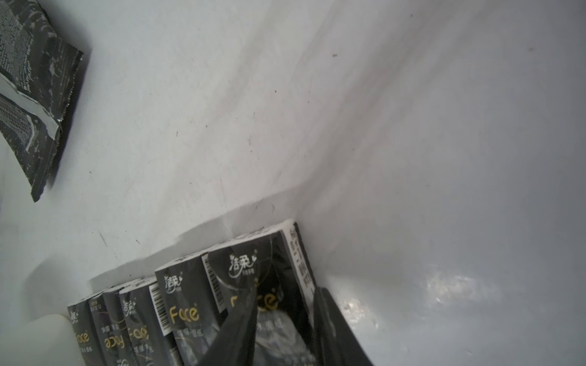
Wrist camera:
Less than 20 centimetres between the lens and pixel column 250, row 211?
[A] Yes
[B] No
[A] Yes
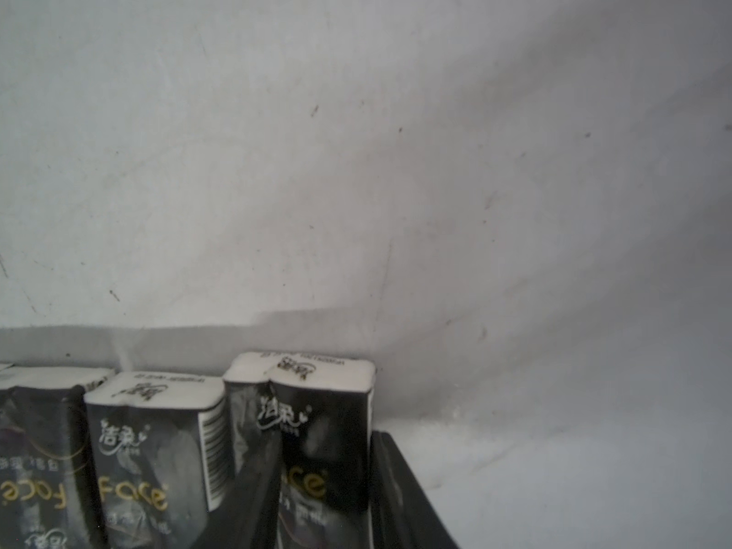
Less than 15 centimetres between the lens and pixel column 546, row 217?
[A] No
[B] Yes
[B] Yes
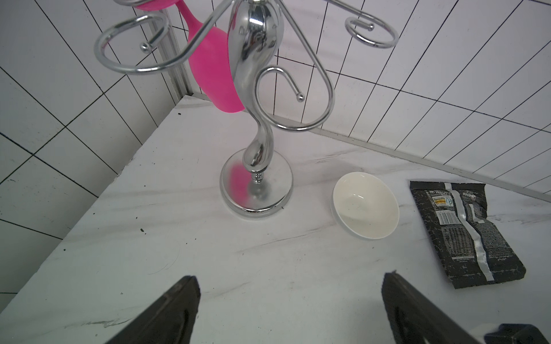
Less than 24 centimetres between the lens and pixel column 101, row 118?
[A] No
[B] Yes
[A] No
